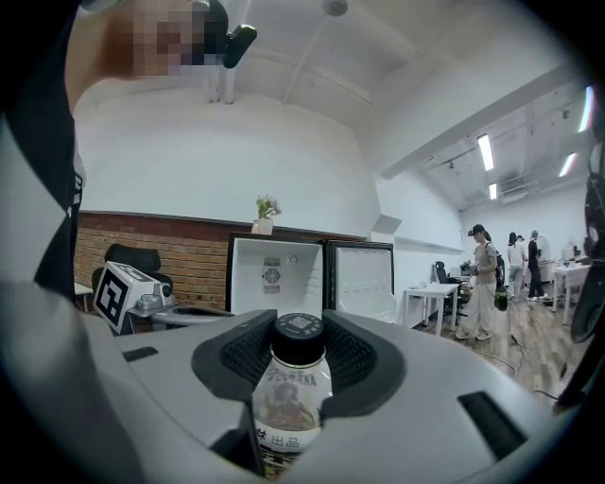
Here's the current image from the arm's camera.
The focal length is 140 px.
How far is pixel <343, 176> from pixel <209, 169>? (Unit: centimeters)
133.0 cm
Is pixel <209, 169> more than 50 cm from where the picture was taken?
yep
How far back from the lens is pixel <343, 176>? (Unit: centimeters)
149.4 cm
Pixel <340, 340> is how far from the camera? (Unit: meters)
0.077 m
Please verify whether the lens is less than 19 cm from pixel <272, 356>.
yep
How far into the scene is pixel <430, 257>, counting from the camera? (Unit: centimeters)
231.8 cm
